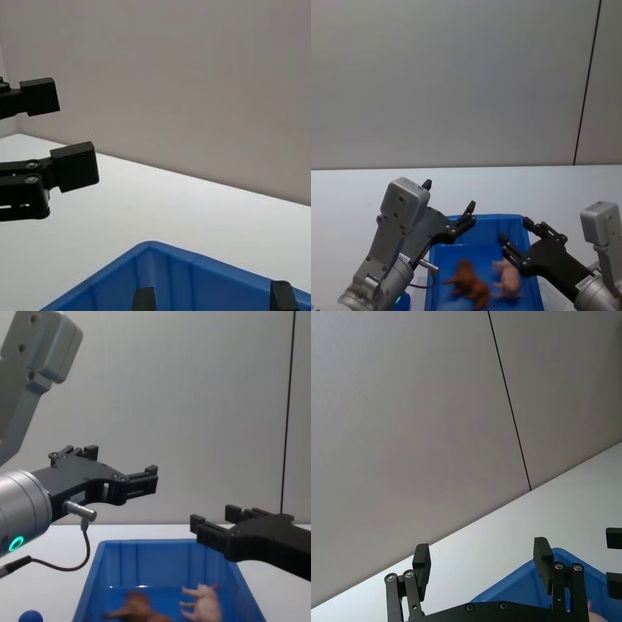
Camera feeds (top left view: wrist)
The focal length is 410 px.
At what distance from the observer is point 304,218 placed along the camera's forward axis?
19.75 inches

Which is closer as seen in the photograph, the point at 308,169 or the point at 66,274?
the point at 66,274

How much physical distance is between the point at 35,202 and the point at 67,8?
2.007 ft

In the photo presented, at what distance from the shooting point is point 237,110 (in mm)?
568

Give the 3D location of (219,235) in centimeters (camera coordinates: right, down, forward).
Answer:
(7.7, 9.5, 48.4)

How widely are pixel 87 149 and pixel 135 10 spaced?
48.4 centimetres

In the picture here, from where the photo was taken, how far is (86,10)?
2.266 ft

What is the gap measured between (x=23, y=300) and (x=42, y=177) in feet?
0.922

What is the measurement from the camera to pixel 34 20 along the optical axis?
0.780 metres

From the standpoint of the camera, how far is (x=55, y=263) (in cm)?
46.3

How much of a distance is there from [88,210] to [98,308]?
273 millimetres

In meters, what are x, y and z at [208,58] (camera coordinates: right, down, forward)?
(0.072, -0.132, 0.573)

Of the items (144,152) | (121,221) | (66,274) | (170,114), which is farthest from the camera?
(144,152)

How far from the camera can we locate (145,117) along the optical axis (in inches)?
26.79

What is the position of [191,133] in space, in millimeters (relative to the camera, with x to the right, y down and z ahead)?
(56, -33, 630)

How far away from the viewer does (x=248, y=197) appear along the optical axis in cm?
56.6

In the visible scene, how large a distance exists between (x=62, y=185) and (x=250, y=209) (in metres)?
0.390

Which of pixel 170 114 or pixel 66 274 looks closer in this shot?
pixel 66 274

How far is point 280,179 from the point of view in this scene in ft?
1.818

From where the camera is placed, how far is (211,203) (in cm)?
55.9

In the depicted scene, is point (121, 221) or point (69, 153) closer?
point (69, 153)

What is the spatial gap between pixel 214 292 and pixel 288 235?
197 millimetres

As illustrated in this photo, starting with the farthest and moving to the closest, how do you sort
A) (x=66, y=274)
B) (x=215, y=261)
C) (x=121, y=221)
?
(x=121, y=221)
(x=66, y=274)
(x=215, y=261)
